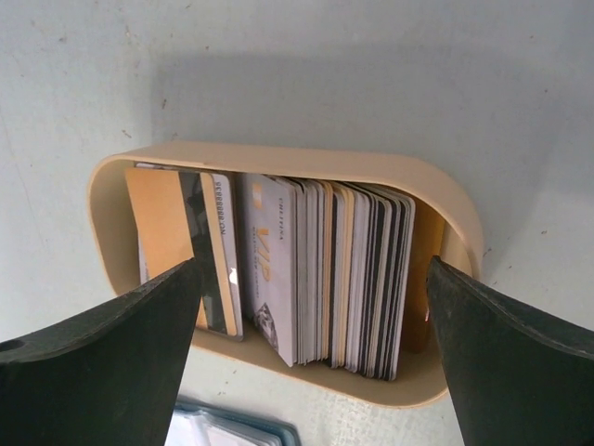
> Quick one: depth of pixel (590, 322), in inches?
Approx. 6.2 inches.
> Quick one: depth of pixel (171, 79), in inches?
Approx. 8.2 inches.
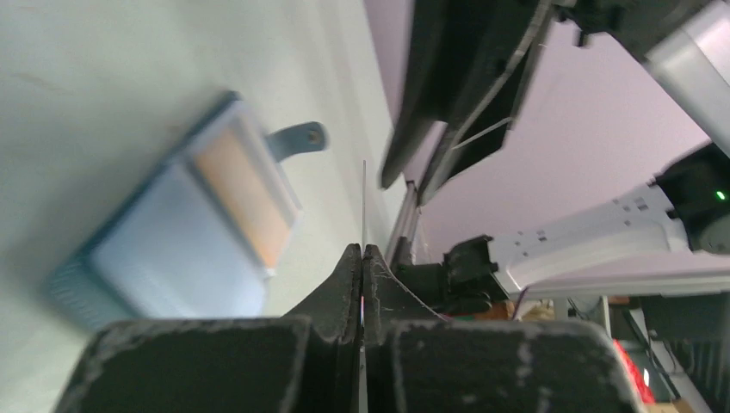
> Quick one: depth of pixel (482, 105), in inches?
Approx. 7.7 inches.
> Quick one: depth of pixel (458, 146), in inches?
Approx. 8.4 inches.
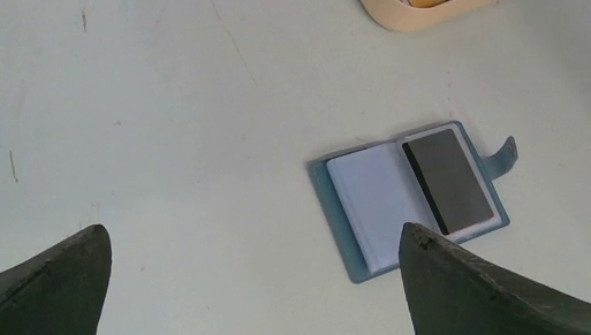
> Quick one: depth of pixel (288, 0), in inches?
Approx. 18.5 inches.
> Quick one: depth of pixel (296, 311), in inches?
Approx. 14.8 inches.
